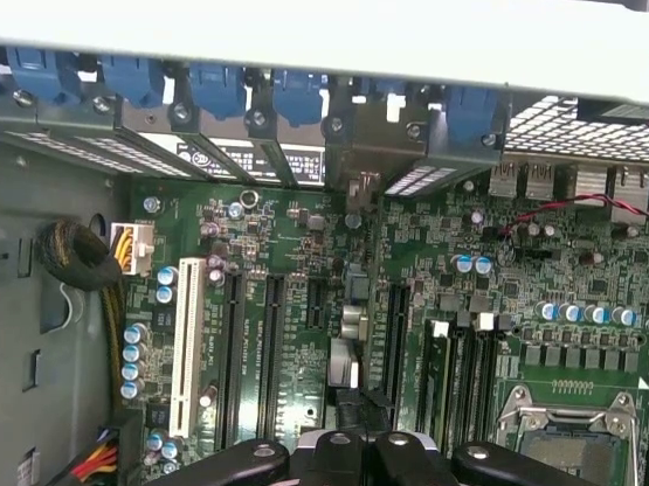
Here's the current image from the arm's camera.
**Question:** Please tell me the depth of point 520,417 as seen from the camera.
**Answer:** 22.8 centimetres from the camera.

**Question:** For this image, determine the depth of point 317,20.
**Answer:** The depth is 8.1 centimetres.

**Question:** Need to know how much deeper point 294,172 is than point 620,11.
**Answer:** 10.9 centimetres behind.

**Question:** distance point 637,387 and point 317,20
**Answer:** 25.1 centimetres or so.

